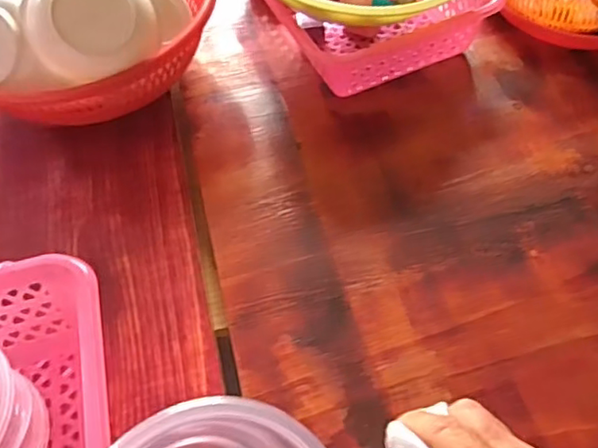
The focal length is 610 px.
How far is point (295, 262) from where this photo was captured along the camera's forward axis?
513 millimetres

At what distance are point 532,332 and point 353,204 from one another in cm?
18.7

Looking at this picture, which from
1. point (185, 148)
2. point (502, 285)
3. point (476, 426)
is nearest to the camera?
point (476, 426)

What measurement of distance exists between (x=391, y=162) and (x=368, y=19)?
13.4 centimetres

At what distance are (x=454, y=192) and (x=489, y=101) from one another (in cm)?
12.2

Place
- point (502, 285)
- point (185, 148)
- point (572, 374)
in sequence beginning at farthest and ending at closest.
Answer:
point (185, 148) > point (502, 285) > point (572, 374)

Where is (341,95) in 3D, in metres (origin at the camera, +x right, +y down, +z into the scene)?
(0.044, -0.130, 0.607)

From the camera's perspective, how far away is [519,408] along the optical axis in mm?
427

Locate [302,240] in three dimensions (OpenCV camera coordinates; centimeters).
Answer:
(0.5, 1.3, 52.5)

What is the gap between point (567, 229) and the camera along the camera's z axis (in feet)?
1.656

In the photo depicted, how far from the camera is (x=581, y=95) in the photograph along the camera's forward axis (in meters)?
0.575

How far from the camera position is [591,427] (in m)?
0.419

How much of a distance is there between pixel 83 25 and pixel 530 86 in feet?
1.372

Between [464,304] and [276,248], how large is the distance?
0.161 m

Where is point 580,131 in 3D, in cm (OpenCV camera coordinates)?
(26.9, -8.8, 55.0)

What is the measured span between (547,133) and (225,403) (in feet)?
1.379

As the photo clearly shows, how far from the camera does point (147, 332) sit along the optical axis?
499 millimetres

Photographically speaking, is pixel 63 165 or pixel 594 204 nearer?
pixel 594 204

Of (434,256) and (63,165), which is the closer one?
(434,256)

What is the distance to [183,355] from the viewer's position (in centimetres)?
48.5

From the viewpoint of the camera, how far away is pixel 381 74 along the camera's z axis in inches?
23.50

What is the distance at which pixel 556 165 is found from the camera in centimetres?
54.0

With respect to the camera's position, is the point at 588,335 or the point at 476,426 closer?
the point at 476,426
